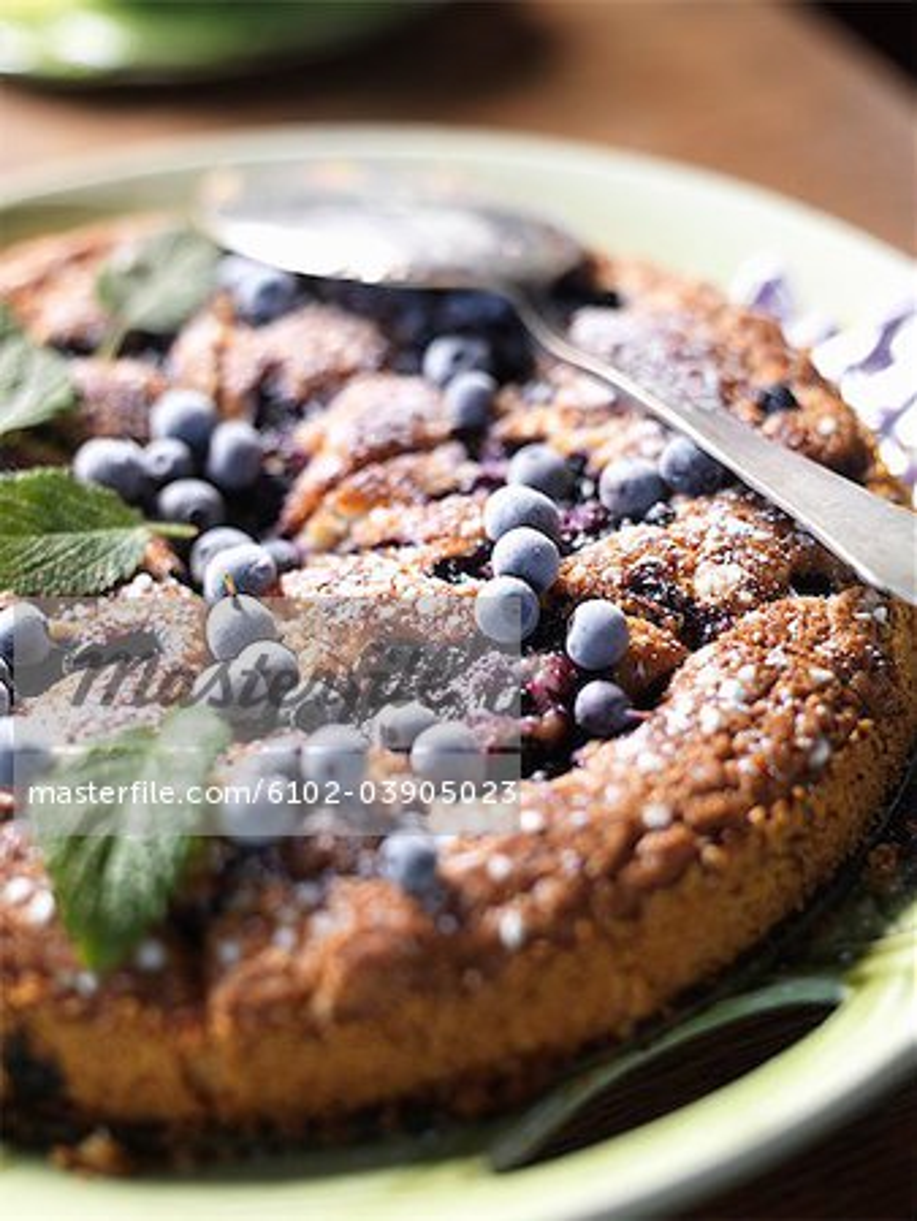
Pixel (511, 416) — depth? (Unit: cm) Answer in a sentence.
Answer:
That's 43.5cm.
What is the Euclidean distance between the green leaf garnish at pixel (126, 831) and the spoon bowl at pixel (383, 231)? (Unit: cm) Tell me briefly.
Answer:
Around 16.4cm, point to point.
Which one's further back, the spoon bowl at pixel (383, 231) or the blueberry at pixel (256, 804)? Answer in a sentence.
Answer:
The spoon bowl is more distant.
I'd like the distance from the camera to the green leaf garnish at pixel (126, 831). (Unit: cm) Tell me briefly.
Answer:
Roughly 35.0cm from the viewpoint.
What's the camera's distance to pixel (807, 88)? (Unit: cm) Tell me briefly.
Answer:
Around 63.8cm.
what depth is pixel (278, 324) at
(Unit: cm) Tell me briefly.
Answer:
Around 46.1cm.
How far off is pixel (332, 362) from whoever took this picture? (Unit: cm) Tell me briefly.
Answer:
44.8cm, roughly.
